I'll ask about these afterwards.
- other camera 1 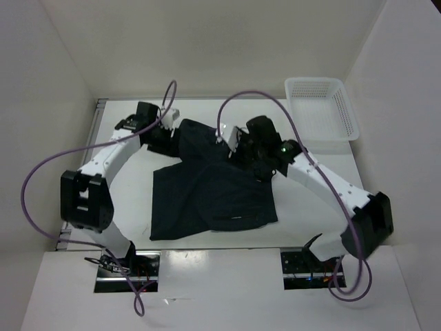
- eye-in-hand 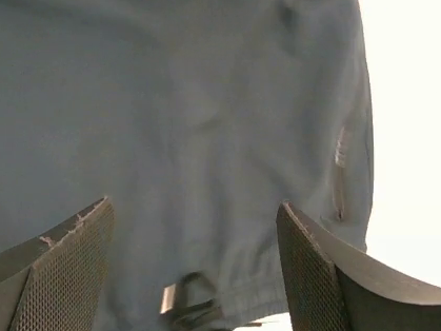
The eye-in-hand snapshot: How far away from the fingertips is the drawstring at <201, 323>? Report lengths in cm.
23.9

